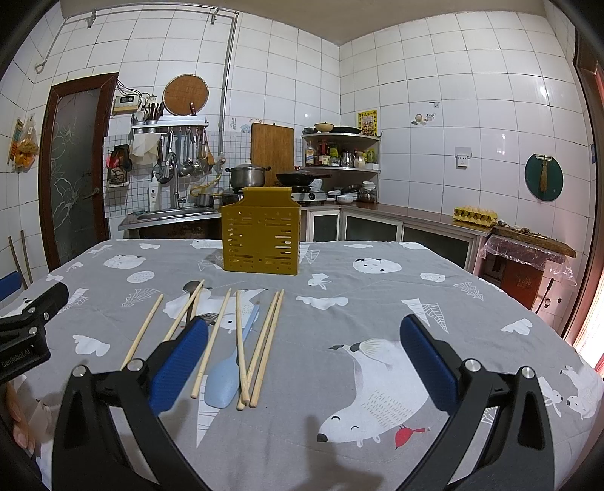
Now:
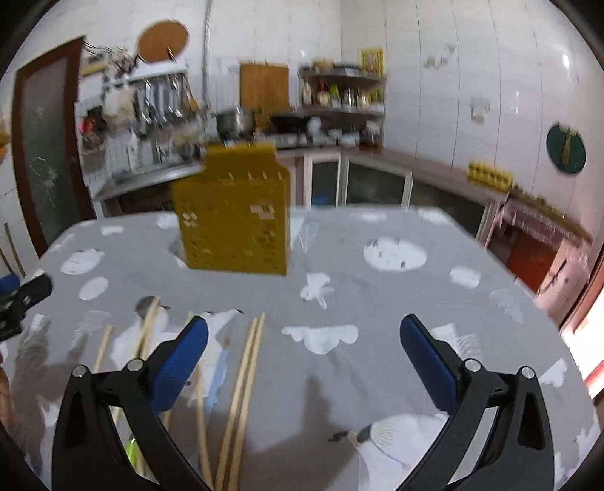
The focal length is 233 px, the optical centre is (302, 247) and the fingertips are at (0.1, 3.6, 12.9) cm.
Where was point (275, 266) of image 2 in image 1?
[289, 267]
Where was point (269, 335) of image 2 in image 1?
[286, 300]
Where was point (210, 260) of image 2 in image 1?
[242, 263]
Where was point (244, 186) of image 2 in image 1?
[271, 209]
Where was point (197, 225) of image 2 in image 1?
[235, 236]
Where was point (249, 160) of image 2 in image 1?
[272, 195]
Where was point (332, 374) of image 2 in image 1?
[331, 318]
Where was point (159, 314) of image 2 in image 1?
[203, 291]
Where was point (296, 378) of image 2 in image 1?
[306, 319]
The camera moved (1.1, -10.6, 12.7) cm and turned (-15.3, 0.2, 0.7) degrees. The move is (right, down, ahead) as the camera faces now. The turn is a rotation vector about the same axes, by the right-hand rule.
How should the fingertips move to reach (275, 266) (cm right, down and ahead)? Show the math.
Match in image 1: (289, 267)
Lens distortion: small
With the camera's turn undone = (289, 267) rotated by (15.3, -0.2, -0.7) degrees = (288, 204)
Parallax in y = 204 - 266 = -62 px
Pixels from centre = 204 - 247 = -43 px
Depth = (focal length * move down - pixels from centre * move ahead) / parallax = (233 * (-10.6) - (-43) * 12.7) / (-62) = (-2469.8 - (-546.1)) / (-62) = -1923.7 / (-62) = 31.0 cm
Right of the camera = (x - centre x) * depth / focal length = (275 - 302) * 31.0 / 233 = -3.6 cm
Down from the camera = (y - centre y) * depth / focal length = (266 - 247) * 31.0 / 233 = 2.5 cm
From the fingertips = (right, down, depth) - fingertips = (-3.6, 2.5, 31.0) - (0.1, 3.6, 12.9) = (-3.7, -1.1, 18.1) cm
Would the fingertips close on that exact spot? no
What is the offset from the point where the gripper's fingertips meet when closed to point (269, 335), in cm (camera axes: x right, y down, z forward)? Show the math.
Match in image 1: (286, 300)
Lens distortion: small
With the camera's turn undone = (286, 300) rotated by (15.3, -0.2, -0.7) degrees = (286, 237)
Parallax in y = 237 - 335 = -98 px
Pixels from centre = 237 - 247 = -10 px
Depth = (focal length * move down - pixels from centre * move ahead) / parallax = (233 * (-10.6) - (-10) * 12.7) / (-98) = (-2469.8 - (-127)) / (-98) = -2342.8 / (-98) = 23.9 cm
Right of the camera: about -3.6 cm
Down from the camera: about 9.6 cm
From the fingertips = (right, down, depth) - fingertips = (-3.6, 9.6, 23.9) - (0.1, 3.6, 12.9) = (-3.7, 6.0, 11.0) cm
Would the fingertips close on that exact spot? no
